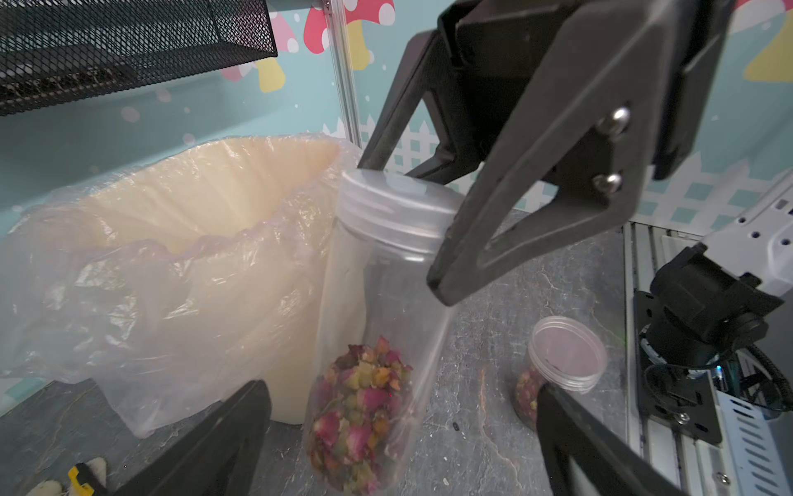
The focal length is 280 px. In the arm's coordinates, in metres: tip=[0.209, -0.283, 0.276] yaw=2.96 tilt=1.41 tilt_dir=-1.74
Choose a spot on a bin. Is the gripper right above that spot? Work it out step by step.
Bin: at (171, 201)
Spot straight below the gripper: (406, 433)
Error right in the image ≈ -0.250 m
Error up in the image ≈ 0.216 m
Image right, in the arm's axes = (cos(yaw), sin(yaw)) = (cos(2.96), sin(2.96)) = (-0.984, 0.181)
Image up, in the arm's axes = (-sin(yaw), cos(yaw)) = (-0.181, -0.984)
Move = error right × image right + error up × image up = -0.250 × (-0.984, 0.181) + 0.216 × (-0.181, -0.984) = (0.207, -0.258) m
Goal = tip + move = (0.209, -0.283) + (0.207, -0.258) = (0.416, -0.541) m
Distance to move = √(0.207² + (-0.258)²) = 0.331 m
Lined up (within 0.02 m)? 0.331 ≥ 0.02, so no
